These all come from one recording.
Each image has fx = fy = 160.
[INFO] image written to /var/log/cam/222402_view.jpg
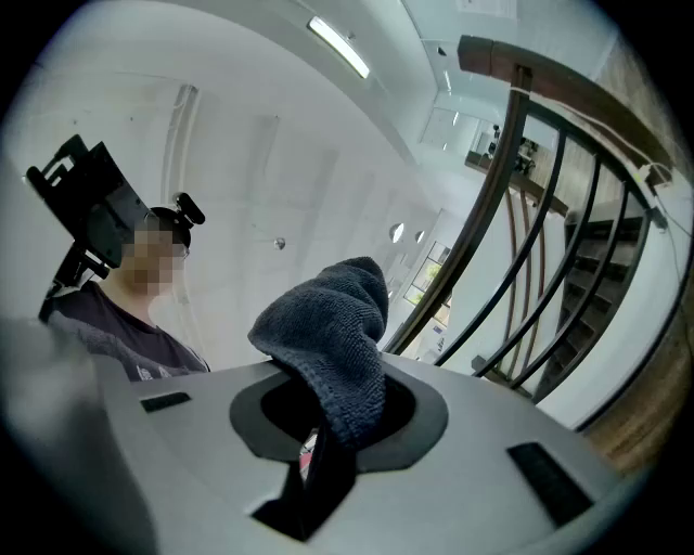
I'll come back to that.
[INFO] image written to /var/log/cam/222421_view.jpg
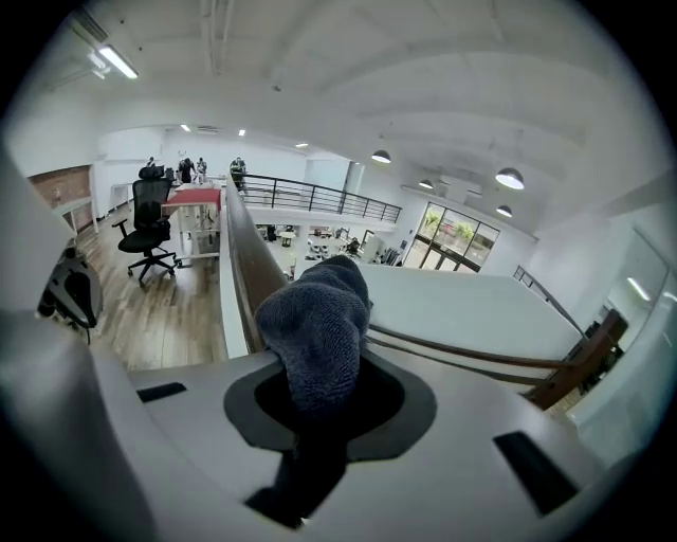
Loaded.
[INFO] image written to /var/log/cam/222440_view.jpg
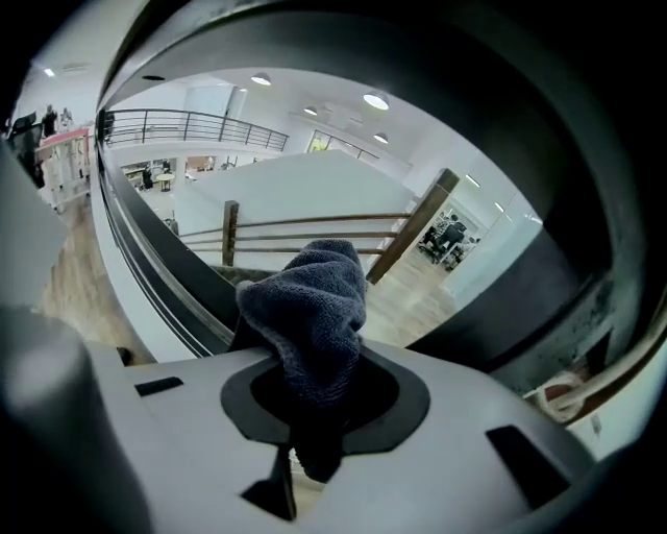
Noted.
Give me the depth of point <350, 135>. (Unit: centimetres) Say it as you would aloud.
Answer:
Five hundred thirty-two centimetres
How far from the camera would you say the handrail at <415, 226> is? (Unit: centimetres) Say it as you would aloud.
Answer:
One hundred twenty-one centimetres
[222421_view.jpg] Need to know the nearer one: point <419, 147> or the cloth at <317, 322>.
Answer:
The cloth at <317, 322>
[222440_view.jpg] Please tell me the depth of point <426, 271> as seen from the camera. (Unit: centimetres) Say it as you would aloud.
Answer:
Two hundred sixty-nine centimetres
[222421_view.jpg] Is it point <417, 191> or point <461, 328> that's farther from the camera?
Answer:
Point <417, 191>
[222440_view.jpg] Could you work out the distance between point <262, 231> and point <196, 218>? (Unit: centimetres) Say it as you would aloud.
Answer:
One hundred seventy-six centimetres
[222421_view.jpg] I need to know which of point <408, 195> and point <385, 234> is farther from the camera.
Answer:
Point <385, 234>
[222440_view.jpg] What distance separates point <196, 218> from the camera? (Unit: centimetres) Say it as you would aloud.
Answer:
Two hundred thirty-four centimetres
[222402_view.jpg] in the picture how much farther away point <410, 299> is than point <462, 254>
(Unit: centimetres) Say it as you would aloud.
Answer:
Seven hundred fifty-one centimetres
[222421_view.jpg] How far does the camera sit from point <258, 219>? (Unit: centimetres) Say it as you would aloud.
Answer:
Four hundred seventeen centimetres
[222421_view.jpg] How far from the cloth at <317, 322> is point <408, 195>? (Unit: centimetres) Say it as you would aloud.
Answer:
Eight hundred thirty-five centimetres
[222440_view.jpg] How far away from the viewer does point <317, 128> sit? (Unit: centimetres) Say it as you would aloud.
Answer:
Five hundred seventy-five centimetres
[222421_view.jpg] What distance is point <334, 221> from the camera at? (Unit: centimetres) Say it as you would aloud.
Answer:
Five hundred sixty-four centimetres
